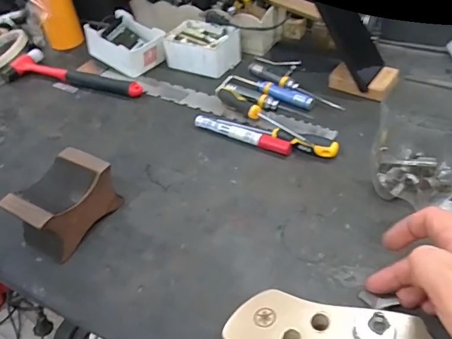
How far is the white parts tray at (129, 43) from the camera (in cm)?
67.9
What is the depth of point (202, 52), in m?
0.634
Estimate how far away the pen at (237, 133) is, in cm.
51.6
